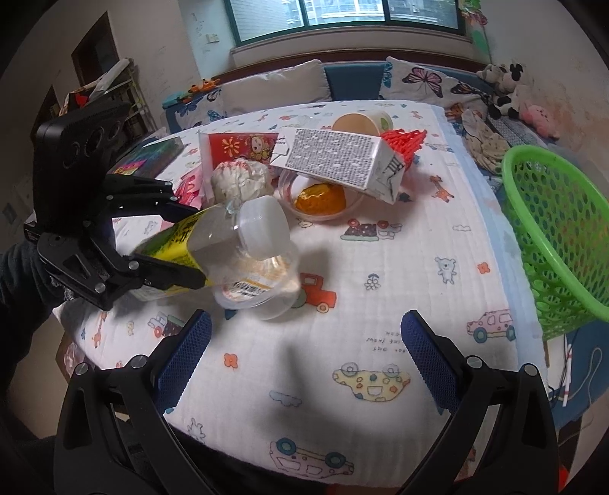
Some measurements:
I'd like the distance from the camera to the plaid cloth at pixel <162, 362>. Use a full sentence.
I can't spot any plaid cloth.

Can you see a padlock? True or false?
False.

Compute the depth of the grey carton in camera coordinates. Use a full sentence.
The estimated depth of the grey carton from the camera is 167 mm.

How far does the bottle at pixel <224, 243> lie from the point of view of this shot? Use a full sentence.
The bottle at pixel <224, 243> appears at a camera distance of 138 mm.

